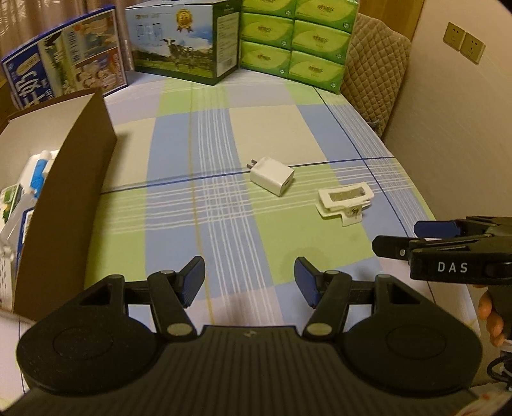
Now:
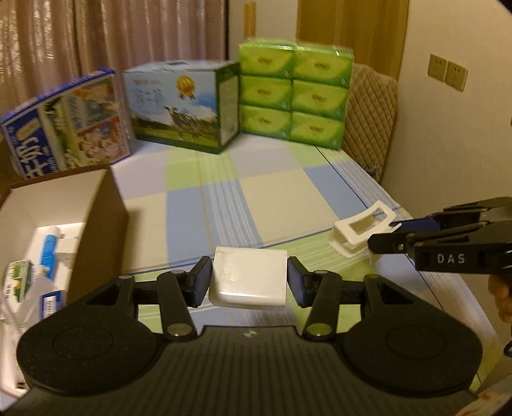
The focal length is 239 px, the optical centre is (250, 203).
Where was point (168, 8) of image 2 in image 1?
out of view
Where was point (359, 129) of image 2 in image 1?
[364, 80]
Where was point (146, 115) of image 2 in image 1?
[144, 47]
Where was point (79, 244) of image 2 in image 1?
[58, 155]
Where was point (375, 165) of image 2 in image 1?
[378, 119]
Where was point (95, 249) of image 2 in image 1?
[75, 163]
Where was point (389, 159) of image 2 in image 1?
[394, 117]
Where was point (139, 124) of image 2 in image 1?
[138, 56]
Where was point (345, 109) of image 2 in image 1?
[346, 54]
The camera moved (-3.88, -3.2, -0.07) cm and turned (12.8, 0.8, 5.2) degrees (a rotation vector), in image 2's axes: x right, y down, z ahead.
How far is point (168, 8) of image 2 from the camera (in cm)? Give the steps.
Same point in image 1: out of view, so can't triangulate
Depth ≈ 92.9 cm
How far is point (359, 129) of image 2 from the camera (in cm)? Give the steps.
Same point in image 1: (364, 80)
Lens distortion: too large to triangulate
Depth ≈ 77.1 cm
